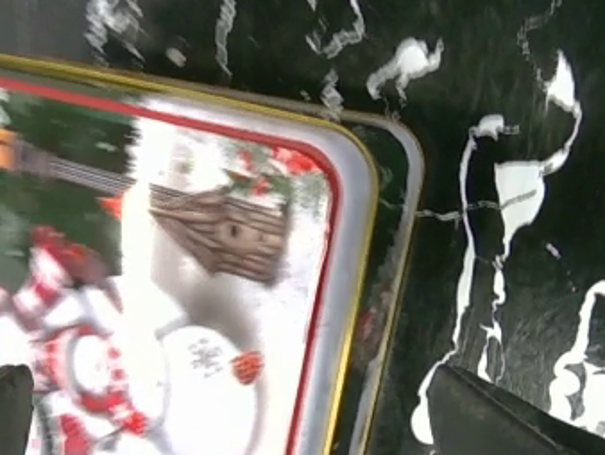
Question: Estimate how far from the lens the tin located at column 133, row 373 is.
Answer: Its depth is about 19.4 cm.

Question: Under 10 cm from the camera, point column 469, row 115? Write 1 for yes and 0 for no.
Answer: 0

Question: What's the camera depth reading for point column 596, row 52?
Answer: About 18.9 cm.

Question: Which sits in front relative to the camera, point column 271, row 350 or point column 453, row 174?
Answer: It looks like point column 271, row 350 is nearer.

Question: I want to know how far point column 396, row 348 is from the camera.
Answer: 22.5 cm or so.

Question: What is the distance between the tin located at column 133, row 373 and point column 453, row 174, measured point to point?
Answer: Straight line: 10.9 cm.

